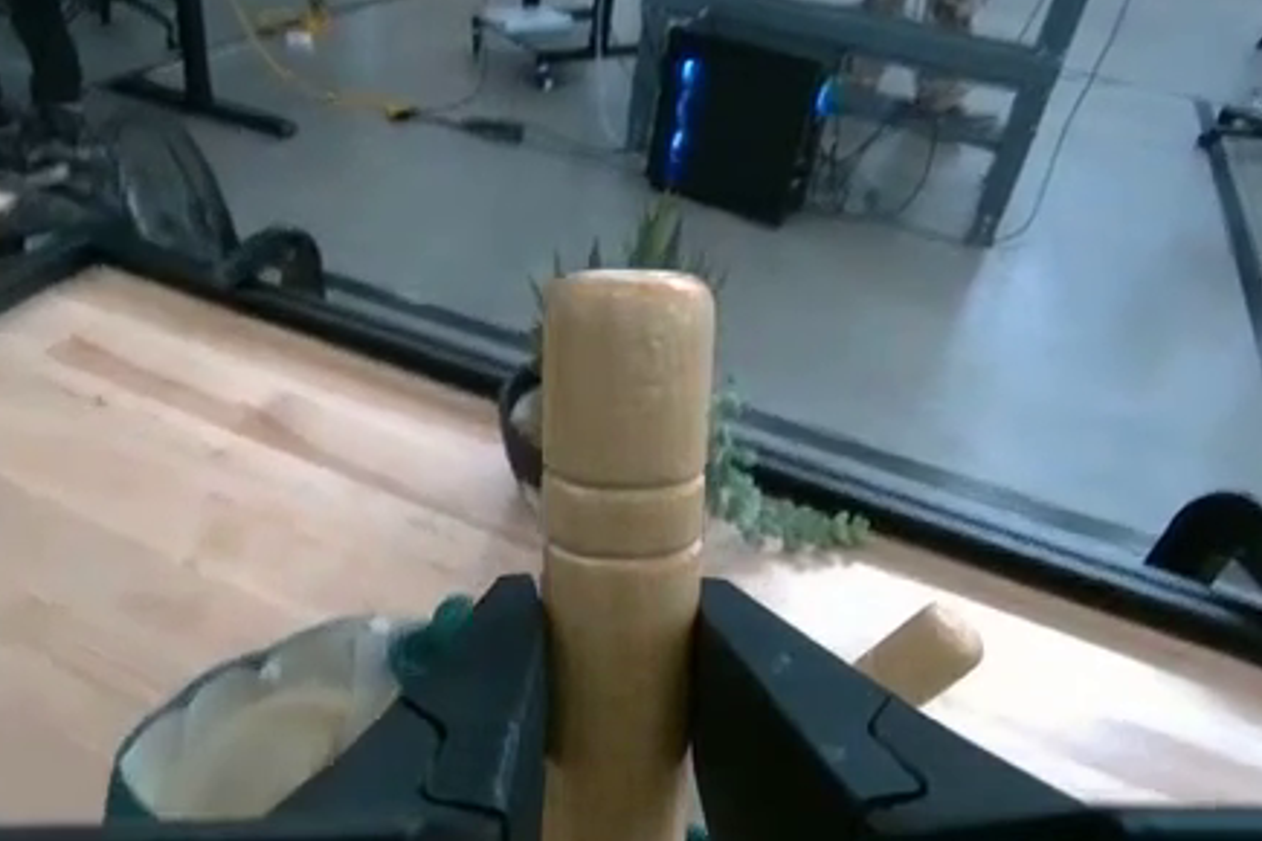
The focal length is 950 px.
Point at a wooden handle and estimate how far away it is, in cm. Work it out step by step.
Pixel: (929, 653)
Endpoints: (898, 627), (945, 689)
Span in pixels = √((945 - 898)² + (689 - 627)²) = 78 px
Actual span ≈ 1.7 cm
Depth = focal length · actual span / span in pixels = 950 · 1.7 / 78 = 20.7 cm
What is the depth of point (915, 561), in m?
0.463
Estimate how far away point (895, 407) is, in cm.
207.7
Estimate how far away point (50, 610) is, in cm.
39.3
